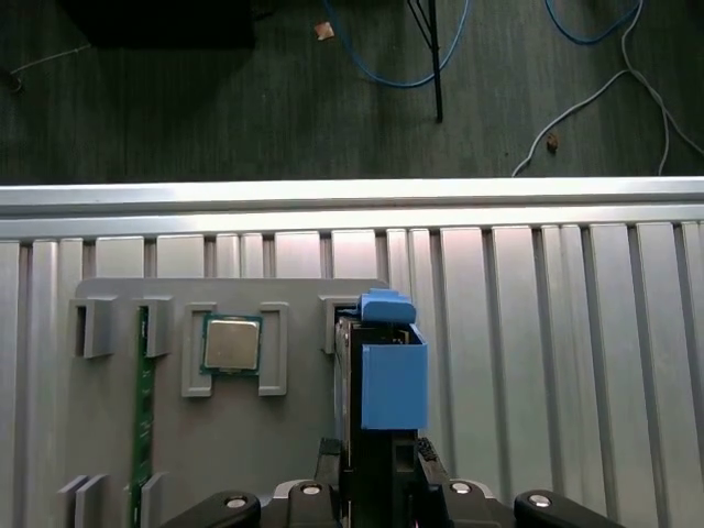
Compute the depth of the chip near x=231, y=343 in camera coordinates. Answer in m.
about 0.274 metres
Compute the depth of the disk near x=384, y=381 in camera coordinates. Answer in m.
about 0.129 metres
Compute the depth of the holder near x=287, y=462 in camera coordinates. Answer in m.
about 0.280 metres
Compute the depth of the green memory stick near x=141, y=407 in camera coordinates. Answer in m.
about 0.257 metres
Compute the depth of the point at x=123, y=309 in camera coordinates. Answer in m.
about 0.278 metres
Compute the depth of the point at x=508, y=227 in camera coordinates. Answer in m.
about 0.324 metres
